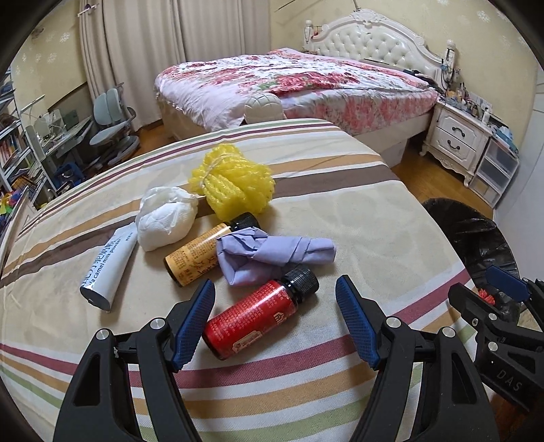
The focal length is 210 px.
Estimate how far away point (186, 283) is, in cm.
12.5
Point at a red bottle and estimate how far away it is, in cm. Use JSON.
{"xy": [260, 318], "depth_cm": 9.9}
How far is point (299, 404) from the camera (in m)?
0.08
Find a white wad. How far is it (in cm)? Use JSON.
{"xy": [165, 218], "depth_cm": 13.6}
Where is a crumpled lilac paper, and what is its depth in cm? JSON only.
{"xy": [272, 253], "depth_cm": 12.1}
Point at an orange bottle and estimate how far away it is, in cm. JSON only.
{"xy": [199, 253], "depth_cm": 12.6}
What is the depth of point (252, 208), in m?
0.15
